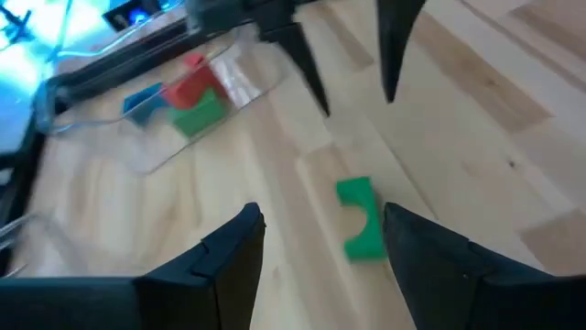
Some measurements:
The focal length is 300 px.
the spot at (122, 211) depth estimate: 34.1 centimeters.
estimated 3D distance, the spot at (365, 112) to the spot at (161, 204): 24.4 centimeters.
depth of the spot at (349, 120): 31.2 centimeters.
